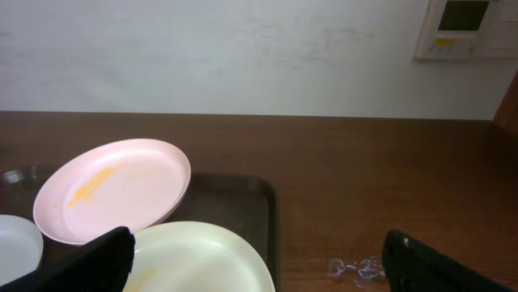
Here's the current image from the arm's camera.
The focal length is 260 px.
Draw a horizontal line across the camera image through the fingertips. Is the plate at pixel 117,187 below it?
Nope.
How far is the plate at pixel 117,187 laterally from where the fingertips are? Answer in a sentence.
Lining my fingers up with the plate at pixel 117,187 takes a sideways move of 20cm to the left.
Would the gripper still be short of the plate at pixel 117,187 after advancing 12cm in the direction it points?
yep
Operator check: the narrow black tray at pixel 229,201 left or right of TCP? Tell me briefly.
The narrow black tray lies to the gripper's left.
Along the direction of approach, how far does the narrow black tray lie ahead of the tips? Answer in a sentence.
To be level with the narrow black tray, the gripper must still advance 22cm.
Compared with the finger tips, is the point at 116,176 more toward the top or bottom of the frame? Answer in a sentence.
The point at 116,176 is closer to the top edge than the finger tips.
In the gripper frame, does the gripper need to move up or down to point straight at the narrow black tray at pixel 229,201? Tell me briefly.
Move the gripper down.
